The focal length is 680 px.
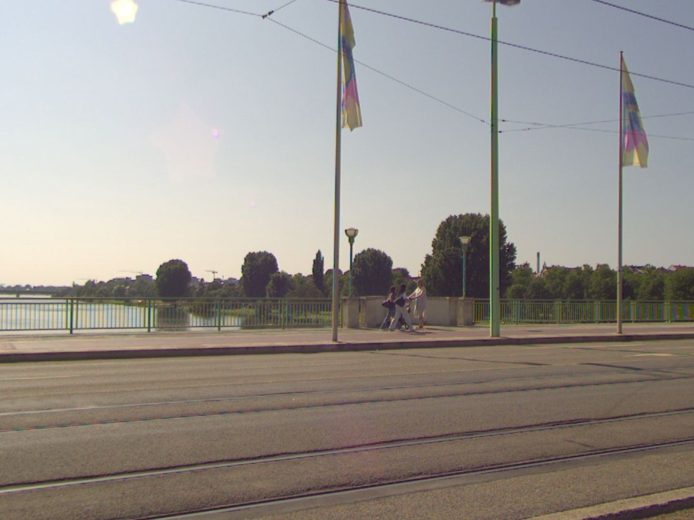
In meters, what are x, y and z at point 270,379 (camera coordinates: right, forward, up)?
(-1.10, 9.58, -1.65)

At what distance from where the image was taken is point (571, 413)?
756cm

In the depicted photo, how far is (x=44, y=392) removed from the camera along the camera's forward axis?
8.11m

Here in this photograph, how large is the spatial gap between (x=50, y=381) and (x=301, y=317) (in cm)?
1414

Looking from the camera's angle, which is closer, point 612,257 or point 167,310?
point 167,310

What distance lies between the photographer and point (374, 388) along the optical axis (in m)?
9.13

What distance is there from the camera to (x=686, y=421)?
7449 mm

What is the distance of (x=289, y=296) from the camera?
23.5 meters

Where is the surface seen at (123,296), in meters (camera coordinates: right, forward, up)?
(-6.99, 20.61, -1.08)

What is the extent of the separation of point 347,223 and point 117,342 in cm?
1118

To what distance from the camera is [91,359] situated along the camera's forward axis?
44.2 ft

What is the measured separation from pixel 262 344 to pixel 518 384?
892 centimetres

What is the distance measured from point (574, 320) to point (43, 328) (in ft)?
66.8

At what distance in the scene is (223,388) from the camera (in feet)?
29.0

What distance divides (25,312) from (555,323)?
18.5 m

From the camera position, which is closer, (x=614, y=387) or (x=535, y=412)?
(x=535, y=412)

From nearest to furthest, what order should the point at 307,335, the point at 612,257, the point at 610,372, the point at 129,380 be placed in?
1. the point at 129,380
2. the point at 610,372
3. the point at 307,335
4. the point at 612,257

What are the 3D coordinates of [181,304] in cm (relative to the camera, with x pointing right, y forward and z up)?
(-540, 2155, -138)

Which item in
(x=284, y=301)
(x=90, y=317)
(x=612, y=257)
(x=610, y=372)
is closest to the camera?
(x=610, y=372)

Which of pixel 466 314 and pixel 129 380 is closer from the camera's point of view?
pixel 129 380

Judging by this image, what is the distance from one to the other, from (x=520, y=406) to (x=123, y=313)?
1550cm

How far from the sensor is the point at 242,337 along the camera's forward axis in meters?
17.6

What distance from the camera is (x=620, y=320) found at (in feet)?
95.4
